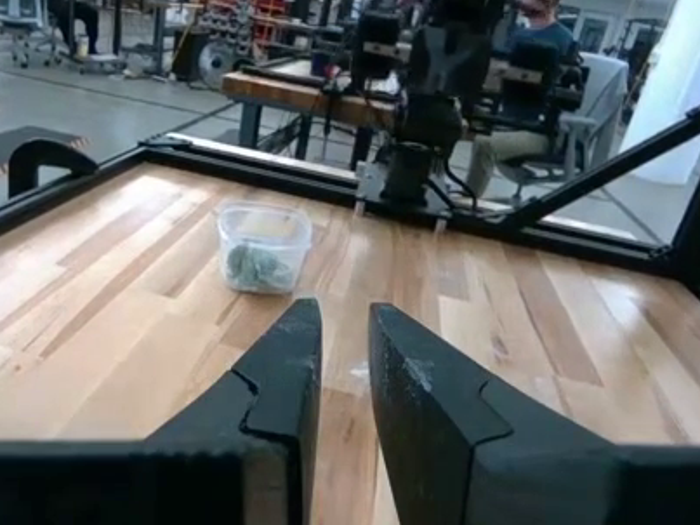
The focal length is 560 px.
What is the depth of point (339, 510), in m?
0.299
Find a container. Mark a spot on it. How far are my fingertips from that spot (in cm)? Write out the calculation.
Where the fingertips would meet: pixel (352, 333), depth ≈ 11.0 cm
Container: pixel (254, 256), depth ≈ 48.9 cm
Forward = object depth - fingertip depth = 48.9 - 11.0 = 37.9 cm
Right of the fingertips ≈ -4.9 cm
Down from the fingertips ≈ -0.1 cm
Total distance = √(forward² + right² + down²) = √(37.9² + (-4.9)² + (-0.1)²) = 38.2 cm
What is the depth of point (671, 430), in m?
0.412
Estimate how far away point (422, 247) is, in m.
0.668
